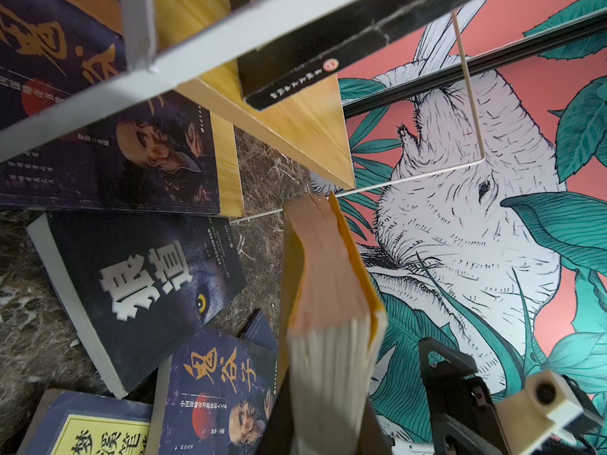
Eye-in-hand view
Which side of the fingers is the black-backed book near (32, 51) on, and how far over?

The lateral shift required before the jaws line up with the black-backed book near (32, 51) is 191 mm to the left.

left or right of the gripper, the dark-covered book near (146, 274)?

For alignment with the dark-covered book near (146, 274), the direction of travel is left.

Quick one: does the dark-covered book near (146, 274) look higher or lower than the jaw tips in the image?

In the image, the dark-covered book near (146, 274) appears higher than the jaw tips.

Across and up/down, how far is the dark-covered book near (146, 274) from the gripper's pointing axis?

To center the dark-covered book near (146, 274) on the tool axis, the gripper moves 169 mm to the left and 72 mm down.

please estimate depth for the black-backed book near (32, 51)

The black-backed book near (32, 51) lies at roughly 180 mm from the camera.

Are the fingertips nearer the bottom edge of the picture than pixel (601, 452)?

No.

